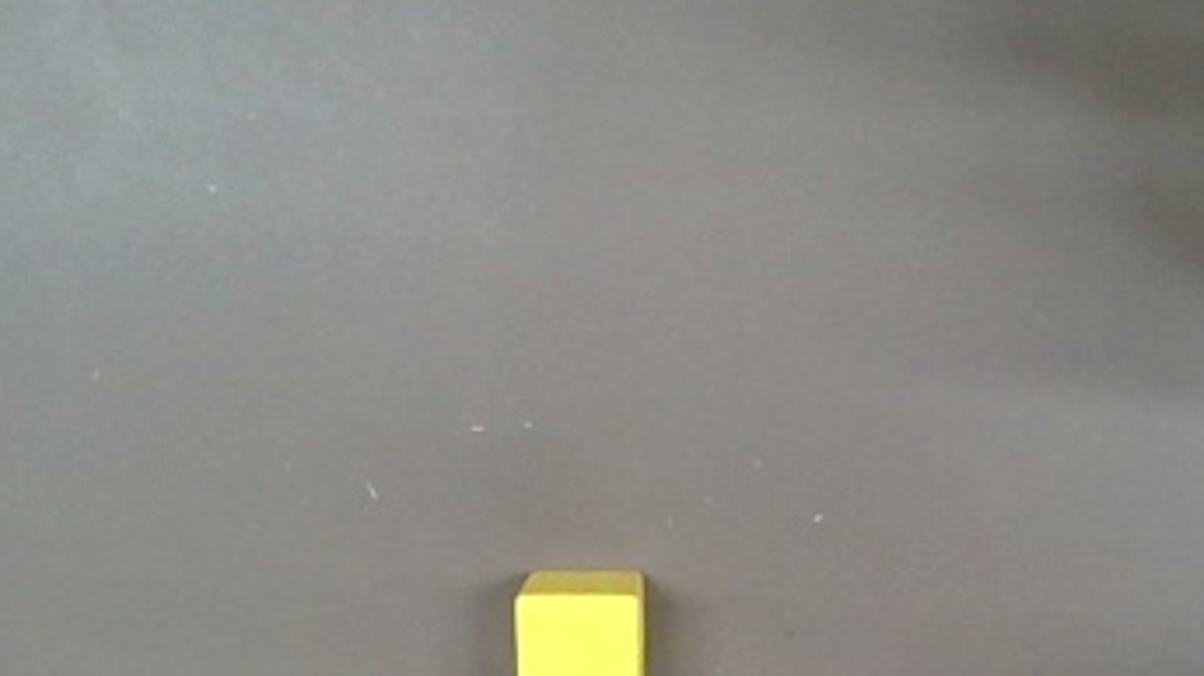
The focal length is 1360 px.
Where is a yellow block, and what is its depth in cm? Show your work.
Location: (579, 621)
Endpoints: (519, 642), (642, 642)
Apparent size = 642 - 519 = 123 px
Real size ≈ 4.9 cm
Distance from the camera = focal length × real size / apparent size = 1360 × 4.9 / 123 = 54.2 cm
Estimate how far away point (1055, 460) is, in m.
0.581
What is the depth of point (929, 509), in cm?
58.5
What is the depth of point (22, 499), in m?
0.594
